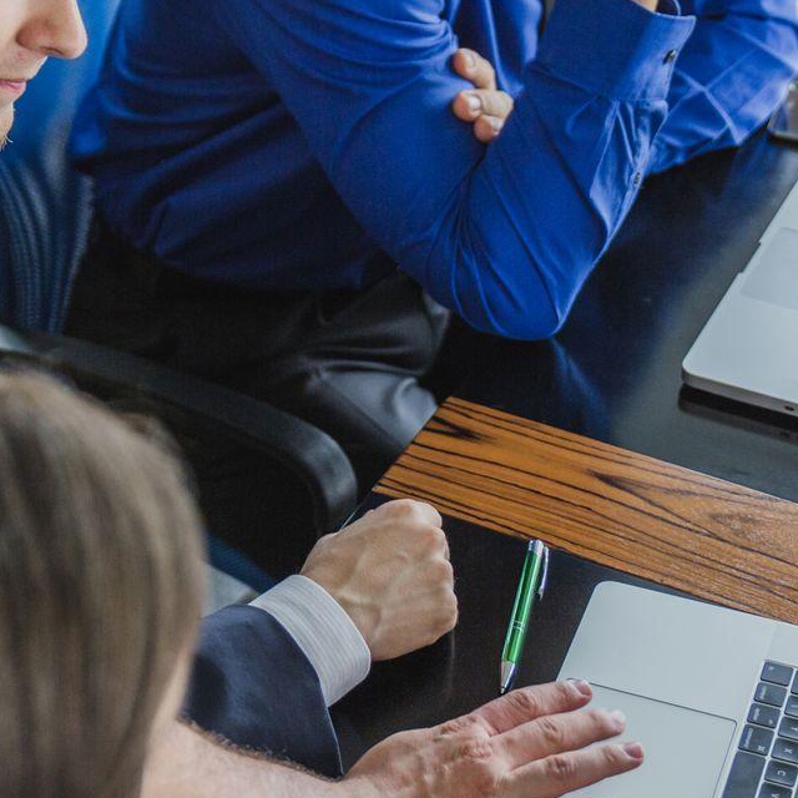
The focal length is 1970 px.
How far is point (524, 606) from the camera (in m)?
1.326
